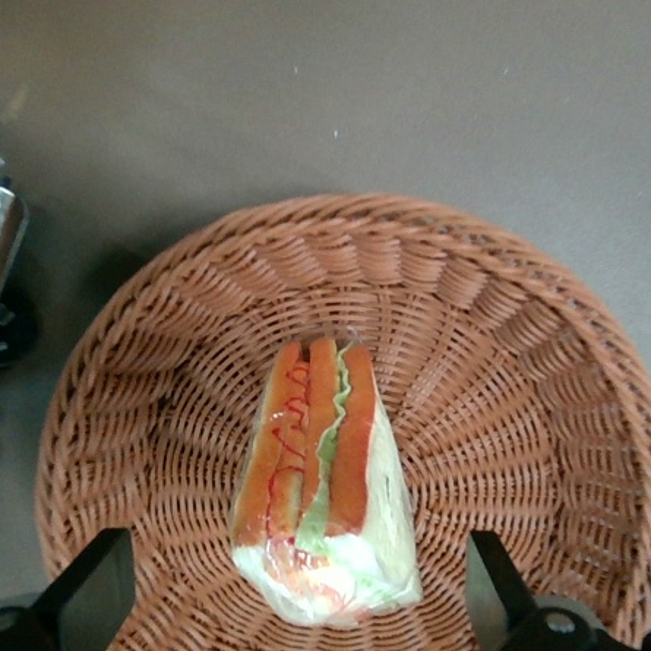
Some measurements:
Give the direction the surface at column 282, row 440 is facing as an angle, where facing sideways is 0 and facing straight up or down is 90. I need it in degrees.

approximately 25 degrees

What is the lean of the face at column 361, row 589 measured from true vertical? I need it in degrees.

approximately 52 degrees

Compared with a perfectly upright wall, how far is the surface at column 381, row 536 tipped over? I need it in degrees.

approximately 14 degrees

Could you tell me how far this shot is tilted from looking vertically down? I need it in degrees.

approximately 7 degrees

